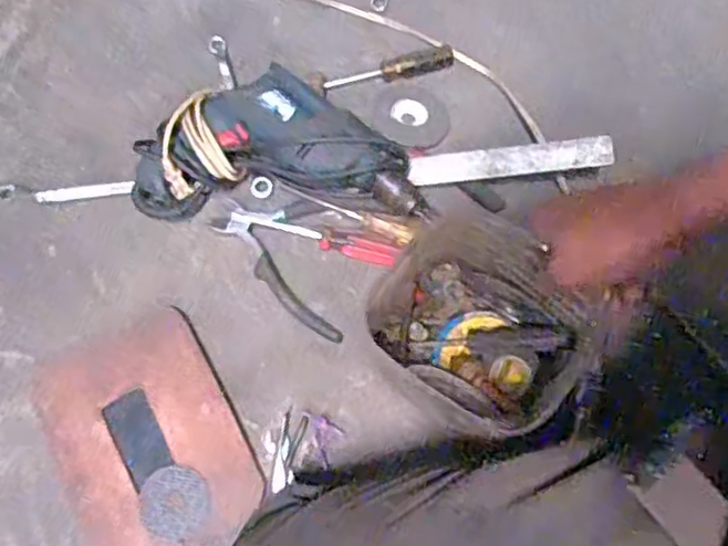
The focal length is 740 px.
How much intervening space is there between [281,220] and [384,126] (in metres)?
0.143

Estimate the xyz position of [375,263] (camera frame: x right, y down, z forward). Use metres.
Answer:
(0.011, -0.009, 0.704)

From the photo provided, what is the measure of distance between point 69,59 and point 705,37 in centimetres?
65.1

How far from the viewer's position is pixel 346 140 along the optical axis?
2.249 ft

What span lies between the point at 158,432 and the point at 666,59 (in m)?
0.632

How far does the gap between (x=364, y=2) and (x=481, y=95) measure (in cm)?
16.5

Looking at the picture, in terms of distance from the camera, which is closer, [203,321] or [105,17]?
[203,321]

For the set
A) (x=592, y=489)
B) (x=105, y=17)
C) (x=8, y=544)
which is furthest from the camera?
(x=105, y=17)

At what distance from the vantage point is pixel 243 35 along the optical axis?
31.06 inches

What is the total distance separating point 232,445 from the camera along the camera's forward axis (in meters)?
0.672

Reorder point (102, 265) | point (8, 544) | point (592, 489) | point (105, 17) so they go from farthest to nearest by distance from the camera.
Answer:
point (105, 17) > point (102, 265) > point (8, 544) > point (592, 489)

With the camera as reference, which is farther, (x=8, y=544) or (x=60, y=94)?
(x=60, y=94)

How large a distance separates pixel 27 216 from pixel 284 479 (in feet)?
1.196

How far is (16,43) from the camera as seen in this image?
0.788 metres

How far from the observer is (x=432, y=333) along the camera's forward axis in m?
0.677

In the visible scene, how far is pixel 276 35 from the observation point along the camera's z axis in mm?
785

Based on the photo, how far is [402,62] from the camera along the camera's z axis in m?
0.757

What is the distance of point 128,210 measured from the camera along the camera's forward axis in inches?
28.59

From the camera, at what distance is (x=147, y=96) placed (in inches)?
30.29

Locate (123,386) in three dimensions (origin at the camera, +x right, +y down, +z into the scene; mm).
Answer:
(-225, 106, 687)

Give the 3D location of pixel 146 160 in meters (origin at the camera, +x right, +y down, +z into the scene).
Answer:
(-0.210, -0.108, 0.711)

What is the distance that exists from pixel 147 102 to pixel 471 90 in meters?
0.336
